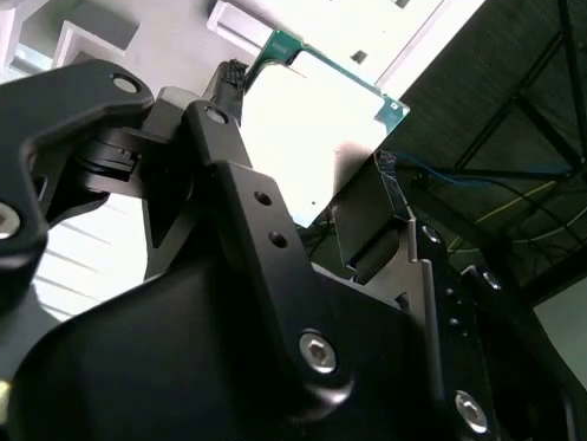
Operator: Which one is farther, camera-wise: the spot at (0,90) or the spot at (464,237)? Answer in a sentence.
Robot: For the spot at (0,90) versus the spot at (464,237), the deeper object is the spot at (464,237).
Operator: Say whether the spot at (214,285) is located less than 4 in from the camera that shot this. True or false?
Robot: true
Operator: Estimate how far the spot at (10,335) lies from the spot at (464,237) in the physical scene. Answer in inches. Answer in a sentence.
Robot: The 3D distance between the spot at (464,237) and the spot at (10,335) comes to 60.5 in.
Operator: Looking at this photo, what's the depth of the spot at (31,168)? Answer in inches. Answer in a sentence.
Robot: The distance from the camera to the spot at (31,168) is 3.0 in.
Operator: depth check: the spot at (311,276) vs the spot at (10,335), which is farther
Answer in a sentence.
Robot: Comparing the spot at (10,335) and the spot at (311,276), the more distant object is the spot at (311,276).
